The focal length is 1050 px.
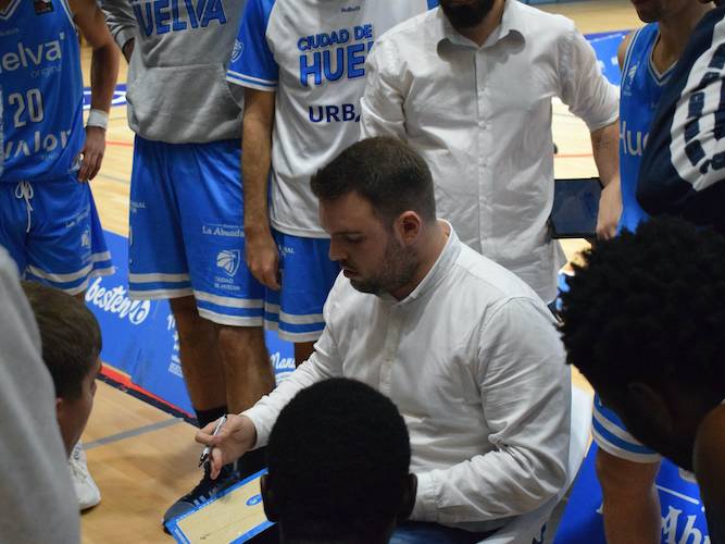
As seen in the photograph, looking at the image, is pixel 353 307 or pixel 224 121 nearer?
pixel 353 307

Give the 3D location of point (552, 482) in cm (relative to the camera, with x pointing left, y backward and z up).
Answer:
(-41, -228, -46)

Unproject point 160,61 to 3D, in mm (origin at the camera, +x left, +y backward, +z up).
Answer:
(662, -3415, 689)

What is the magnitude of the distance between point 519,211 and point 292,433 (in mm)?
1504

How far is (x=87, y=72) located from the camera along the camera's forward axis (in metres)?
13.1

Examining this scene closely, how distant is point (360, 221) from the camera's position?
7.97ft

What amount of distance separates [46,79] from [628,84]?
210 centimetres

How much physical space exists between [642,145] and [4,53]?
2.25m

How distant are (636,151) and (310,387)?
1.13 m

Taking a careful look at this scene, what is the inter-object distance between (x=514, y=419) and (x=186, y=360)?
1797mm

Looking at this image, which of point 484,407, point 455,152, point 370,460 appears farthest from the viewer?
point 455,152

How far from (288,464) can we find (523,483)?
2.46ft

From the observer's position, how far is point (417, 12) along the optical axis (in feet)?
10.4

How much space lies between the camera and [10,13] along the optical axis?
3.58m

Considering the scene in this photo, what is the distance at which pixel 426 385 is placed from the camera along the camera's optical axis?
7.80 feet

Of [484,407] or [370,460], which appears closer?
[370,460]

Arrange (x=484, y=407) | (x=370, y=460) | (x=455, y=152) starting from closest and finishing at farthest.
(x=370, y=460), (x=484, y=407), (x=455, y=152)

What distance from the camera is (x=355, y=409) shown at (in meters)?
1.71

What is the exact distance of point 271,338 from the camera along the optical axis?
174 inches

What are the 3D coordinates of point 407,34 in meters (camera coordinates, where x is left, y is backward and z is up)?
(-0.13, -2.97, 0.67)

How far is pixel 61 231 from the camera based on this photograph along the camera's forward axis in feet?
12.4

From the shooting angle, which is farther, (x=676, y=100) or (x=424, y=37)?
(x=424, y=37)

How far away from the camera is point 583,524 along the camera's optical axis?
9.86ft
